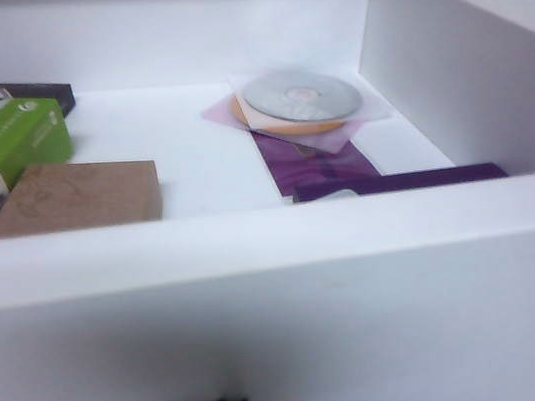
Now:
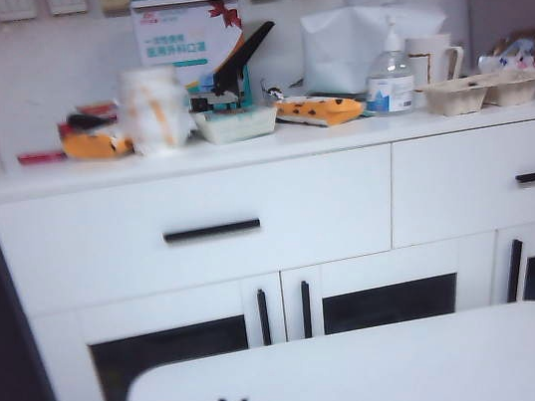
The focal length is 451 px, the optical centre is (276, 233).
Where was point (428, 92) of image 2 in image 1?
out of view
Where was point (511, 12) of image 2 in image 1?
out of view
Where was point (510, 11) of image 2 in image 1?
out of view
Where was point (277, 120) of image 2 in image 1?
out of view
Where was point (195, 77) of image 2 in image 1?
out of view
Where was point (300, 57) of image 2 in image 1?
out of view
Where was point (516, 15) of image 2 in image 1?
out of view
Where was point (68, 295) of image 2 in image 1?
out of view
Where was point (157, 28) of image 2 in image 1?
out of view
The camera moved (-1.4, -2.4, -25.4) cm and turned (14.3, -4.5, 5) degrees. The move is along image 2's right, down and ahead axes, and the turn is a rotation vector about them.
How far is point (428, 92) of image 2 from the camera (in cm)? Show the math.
In image 1: out of view, so can't triangulate
Depth ≈ 77.8 cm
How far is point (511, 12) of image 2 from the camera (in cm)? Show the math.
In image 1: out of view, so can't triangulate
Depth ≈ 120.0 cm
